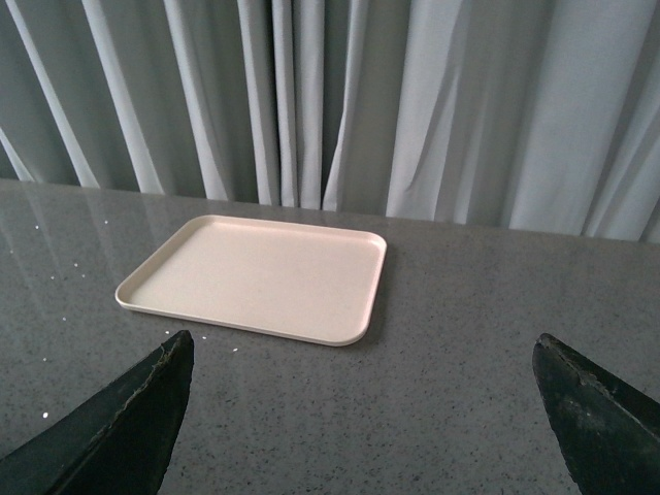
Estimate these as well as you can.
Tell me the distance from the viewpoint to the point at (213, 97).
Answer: 25.2 inches
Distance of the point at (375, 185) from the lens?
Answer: 26.3 inches
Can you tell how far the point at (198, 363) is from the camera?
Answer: 16.1 inches
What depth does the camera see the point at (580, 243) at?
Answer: 23.5 inches
